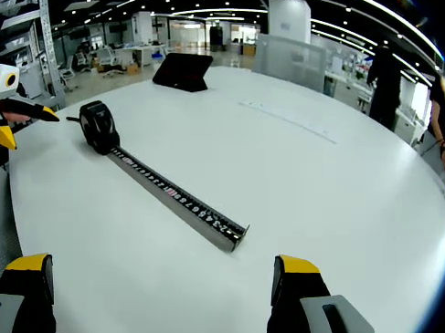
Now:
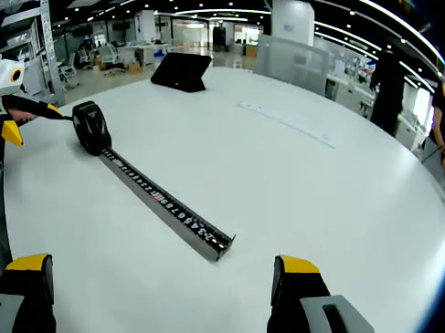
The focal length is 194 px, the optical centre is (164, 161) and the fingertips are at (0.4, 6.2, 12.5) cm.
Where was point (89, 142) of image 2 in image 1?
[97, 141]
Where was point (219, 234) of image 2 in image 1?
[233, 226]
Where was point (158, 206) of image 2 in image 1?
[172, 201]
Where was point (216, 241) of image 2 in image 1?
[230, 232]
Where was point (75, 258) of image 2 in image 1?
[77, 257]
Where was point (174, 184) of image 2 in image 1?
[185, 180]
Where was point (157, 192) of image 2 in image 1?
[170, 188]
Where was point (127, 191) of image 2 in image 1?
[138, 187]
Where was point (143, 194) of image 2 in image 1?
[156, 190]
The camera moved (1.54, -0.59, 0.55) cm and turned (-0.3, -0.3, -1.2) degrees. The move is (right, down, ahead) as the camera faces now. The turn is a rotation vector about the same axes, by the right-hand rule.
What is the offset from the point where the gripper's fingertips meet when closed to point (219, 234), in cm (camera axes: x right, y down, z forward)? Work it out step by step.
In image 1: (233, 226)
Lens distortion: too large to triangulate
Depth ≈ 17.9 cm
Right of the camera ≈ 5.5 cm
Down from the camera ≈ 7.4 cm
Offset = (right, down, depth) - fingertips = (5.5, 7.4, 17.9) - (0.4, 6.2, 12.5) = (5.1, 1.2, 5.4) cm
Between the fingers? no
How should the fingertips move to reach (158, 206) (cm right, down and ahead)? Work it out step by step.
In image 1: (172, 201)
Lens distortion: small
Corrected for the turn = (172, 201) rotated by (0.3, 0.3, 1.2) degrees = (172, 200)
Shift in x = 172 - 158 = 14 px
Pixels from centre = 172 - 164 = 8 px
Depth = (focal length · move right - pixels from centre · move ahead) / shift = (194 · 1.54 - 8 · 0.55) / 14 = (298.76 - 4.4) / 14 = 294.36 / 14 = 21.0 cm
Right of the camera = (x - centre x) · depth / focal length = (158 - 164) · 21.0 / 194 = -0.6 cm
Down from the camera = (y - centre y) · depth / focal length = (206 - 161) · 21.0 / 194 = 4.9 cm
Offset = (right, down, depth) - fingertips = (-0.6, 4.9, 21.0) - (0.4, 6.2, 12.5) = (-1.0, -1.3, 8.5) cm
Between the fingers? no
